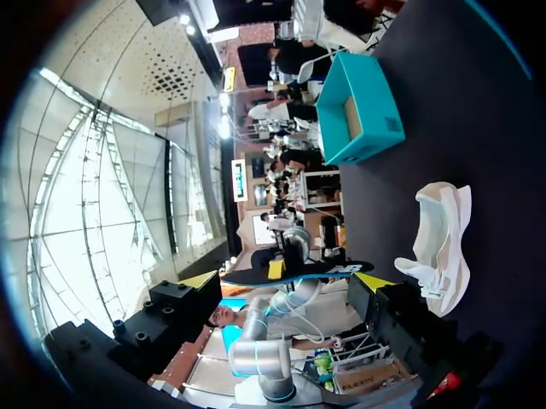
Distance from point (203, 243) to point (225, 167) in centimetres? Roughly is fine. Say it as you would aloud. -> three hundred nineteen centimetres
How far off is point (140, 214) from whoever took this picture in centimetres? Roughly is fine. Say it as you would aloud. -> three hundred seventy-five centimetres
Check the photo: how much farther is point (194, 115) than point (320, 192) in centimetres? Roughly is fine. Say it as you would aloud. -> two hundred fifteen centimetres
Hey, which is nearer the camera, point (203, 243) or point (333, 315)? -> point (333, 315)
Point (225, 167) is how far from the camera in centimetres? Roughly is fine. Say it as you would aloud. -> seven hundred one centimetres
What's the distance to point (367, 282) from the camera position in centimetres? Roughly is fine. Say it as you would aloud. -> nine centimetres
